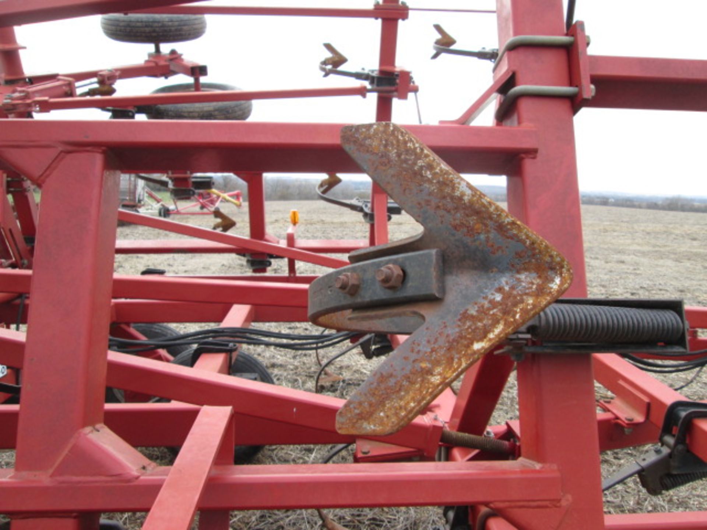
Point 571,306: less than 0.8 meters from camera?
No
So how far away from us is the coil spring seen at 607,325 in this picture, in m? Reply in plain English.
The photo places the coil spring seen at 607,325 at a depth of 1.194 meters.
Let me know the depth of point 421,172. [m] Reply in plain English.
From the lens, point 421,172 is about 1.087 meters away.
From where this photo was taken, how far away is point 494,228, in m? Reply in plain English.
Seen from the camera, point 494,228 lies at a depth of 1.064 meters.
